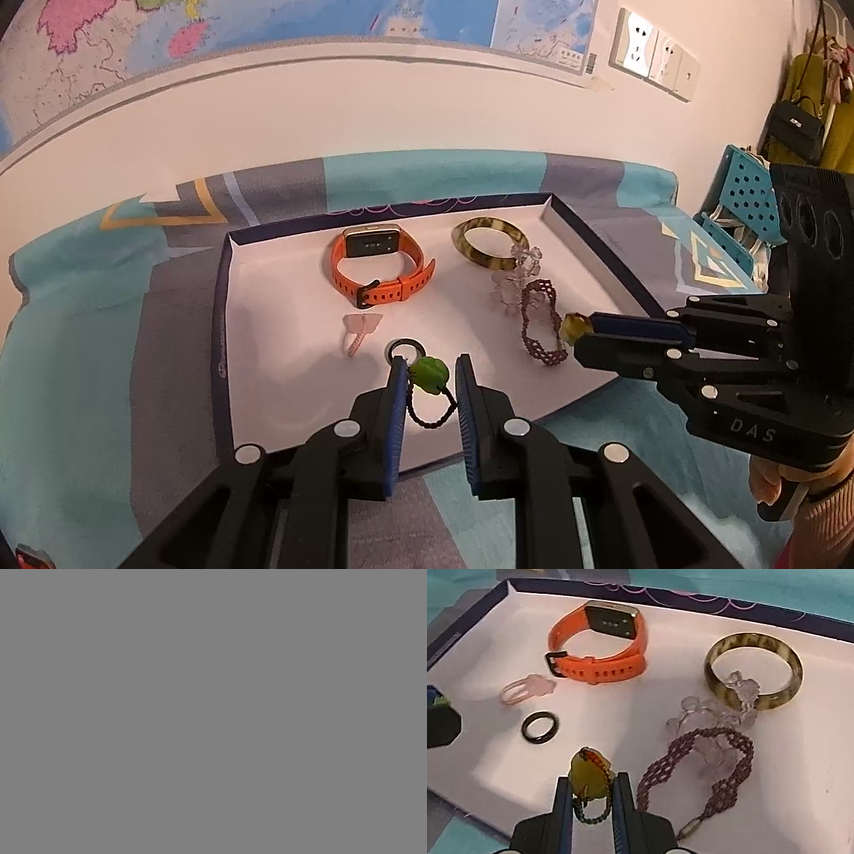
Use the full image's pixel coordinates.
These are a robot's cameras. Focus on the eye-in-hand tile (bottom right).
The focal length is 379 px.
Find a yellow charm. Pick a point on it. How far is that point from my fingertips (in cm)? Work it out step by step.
Where the fingertips would meet: at (592, 799), depth ≈ 12.9 cm
Yellow charm: at (587, 774), depth ≈ 12.4 cm
Forward = object depth - fingertip depth = 12.4 - 12.9 = -0.5 cm
Right of the fingertips ≈ -0.2 cm
Down from the fingertips ≈ -1.0 cm
Total distance = √(forward² + right² + down²) = √((-0.5)² + (-0.2)² + (-1.0)²) = 1.1 cm
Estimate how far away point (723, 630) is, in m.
0.241
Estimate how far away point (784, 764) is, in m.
0.172
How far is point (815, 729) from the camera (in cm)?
18.1
